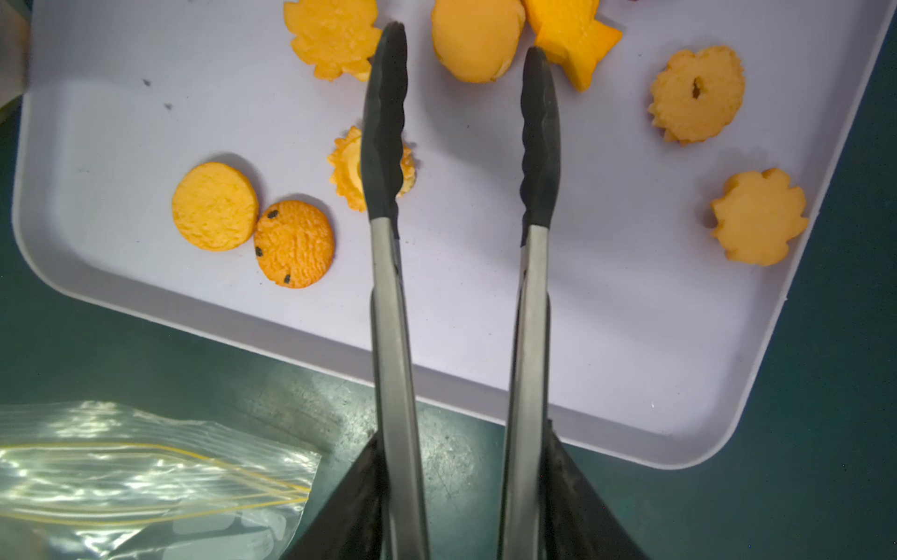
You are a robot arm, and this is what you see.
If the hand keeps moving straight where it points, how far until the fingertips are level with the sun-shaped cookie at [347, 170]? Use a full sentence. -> Counting only the direction the gripper points, the sun-shaped cookie at [347, 170] is ahead of the jaw tips by 4.0 inches.
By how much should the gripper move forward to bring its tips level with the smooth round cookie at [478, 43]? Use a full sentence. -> Projected onto the approach axis, the distance from the fingertips to the smooth round cookie at [478, 43] comes to 4.3 inches.
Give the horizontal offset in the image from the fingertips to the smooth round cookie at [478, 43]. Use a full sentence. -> For the fingers to line up with the smooth round cookie at [478, 43], the hand should shift 0.3 inches to the right.
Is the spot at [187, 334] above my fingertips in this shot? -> Yes.
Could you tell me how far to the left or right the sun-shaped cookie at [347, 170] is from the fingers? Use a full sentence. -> With respect to the gripper tips, the lateral displacement of the sun-shaped cookie at [347, 170] is 2.3 inches to the left.
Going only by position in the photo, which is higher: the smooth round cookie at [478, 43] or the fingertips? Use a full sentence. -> The smooth round cookie at [478, 43] is higher in the photo.
